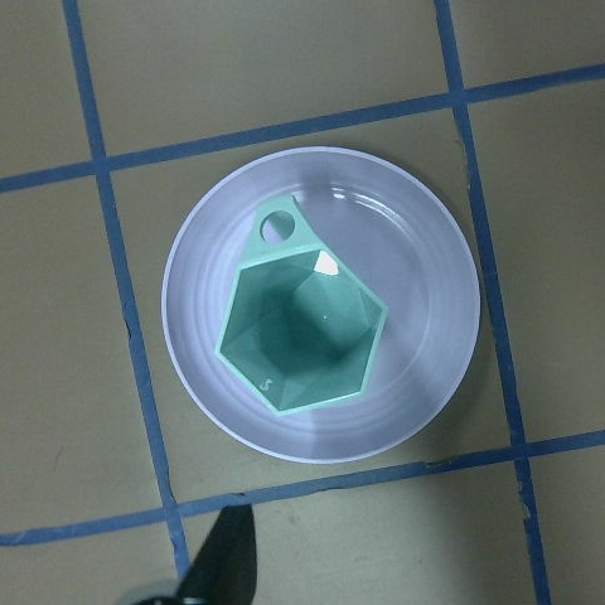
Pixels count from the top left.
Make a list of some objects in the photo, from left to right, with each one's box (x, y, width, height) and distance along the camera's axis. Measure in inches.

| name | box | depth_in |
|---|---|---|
| white plate | [161, 147, 319, 316] | 15.0 |
| green hexagonal cup | [216, 195, 171, 220] | 15.4 |

